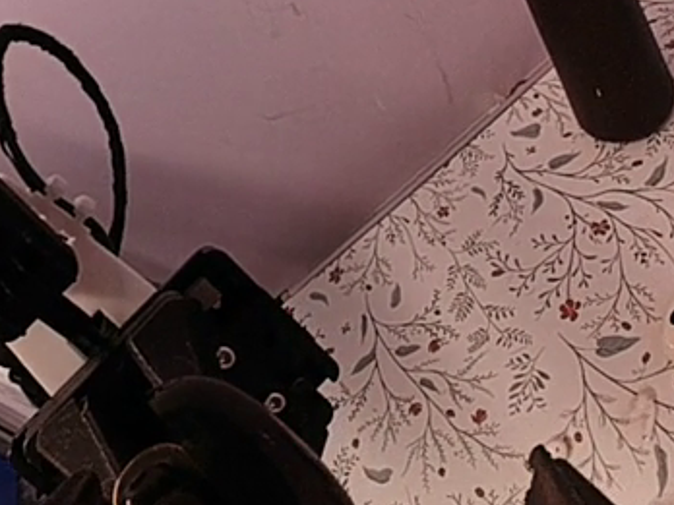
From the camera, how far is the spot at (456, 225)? 0.606 meters
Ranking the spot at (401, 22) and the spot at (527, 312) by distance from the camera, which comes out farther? the spot at (401, 22)
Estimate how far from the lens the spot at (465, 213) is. 0.606 meters
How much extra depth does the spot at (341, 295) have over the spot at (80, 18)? 0.110 meters
